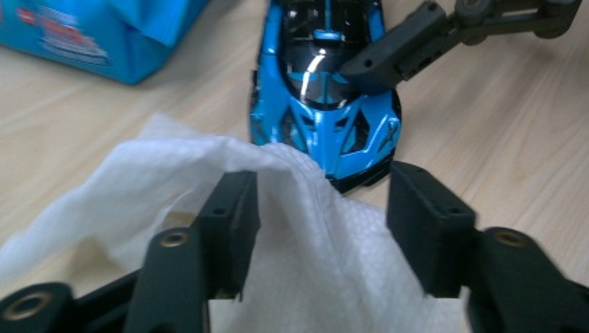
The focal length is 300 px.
Estimate the distance between the camera and pixel (x=470, y=28). Give it in centimetres.
=> The scene depth at pixel (x=470, y=28) is 10.3 cm.
In the actual world, pixel (x=242, y=247) is how far from pixel (x=425, y=18) (centimetres)?
=> The actual distance between pixel (x=242, y=247) and pixel (x=425, y=18) is close to 9.8 cm.
Which one is closer up, pixel (x=425, y=18) or pixel (x=242, y=247)?
=> Of pixel (x=425, y=18) and pixel (x=242, y=247), the shallower in depth is pixel (x=242, y=247).
